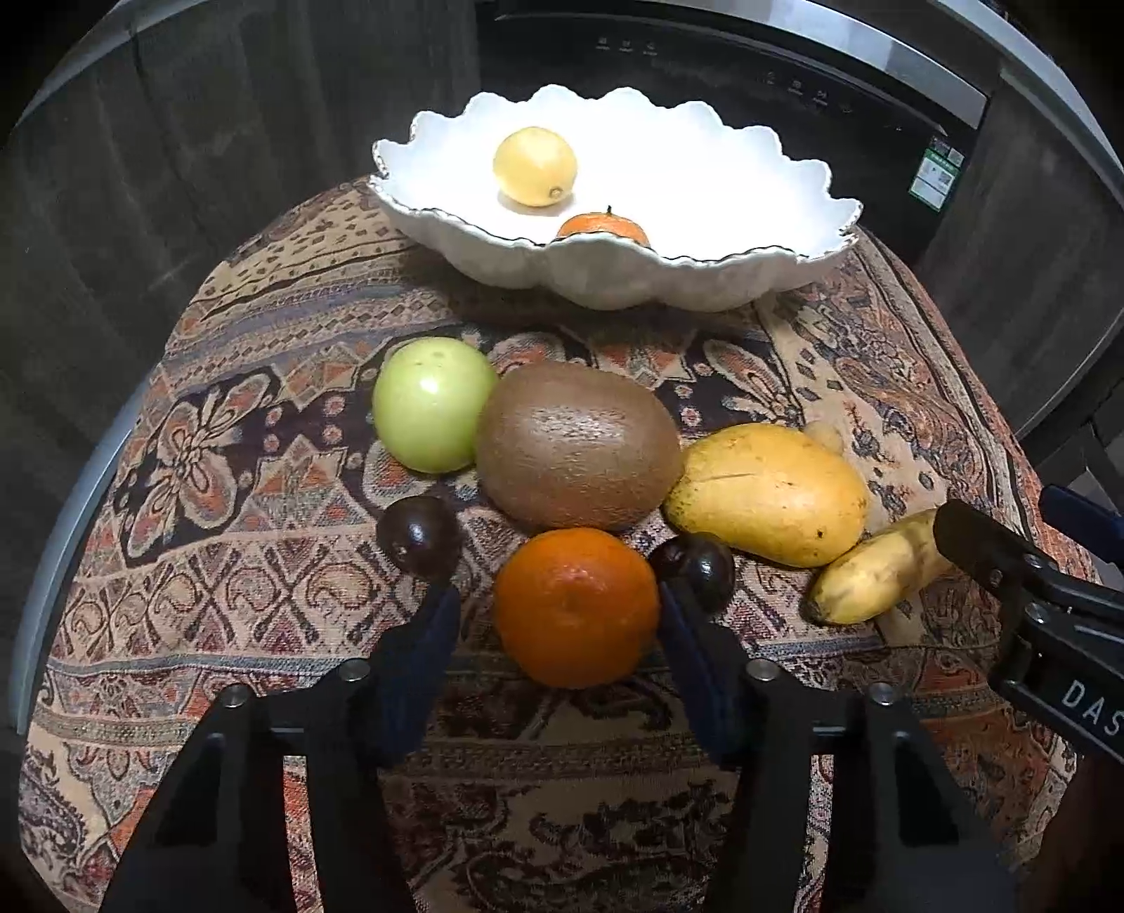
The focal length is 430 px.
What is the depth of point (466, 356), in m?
0.138
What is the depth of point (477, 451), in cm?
12.2
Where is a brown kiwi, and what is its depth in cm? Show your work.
Location: (575, 445)
Edges: (476, 441), (679, 449)
Size in pixels = √((679 − 476)² + (449 − 441)²) = 203 px
Actual size ≈ 5.8 cm
Distance = focal length × actual size ÷ size in pixels = 430 × 5.8 ÷ 203 = 12.3 cm
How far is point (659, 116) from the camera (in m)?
0.251
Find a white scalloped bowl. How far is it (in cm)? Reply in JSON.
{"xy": [739, 220], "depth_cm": 23.2}
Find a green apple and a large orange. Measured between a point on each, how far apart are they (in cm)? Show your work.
Green apple: pixel (435, 385), depth ≈ 13.2 cm
Large orange: pixel (575, 607), depth ≈ 9.9 cm
Gap across the image ≈ 7.4 cm
Depth gap = 13.2 − 9.9 = 3.3 cm
Distance = √(gap across the image² + depth gap²) = √(7.4² + 3.3²) = 8.1 cm
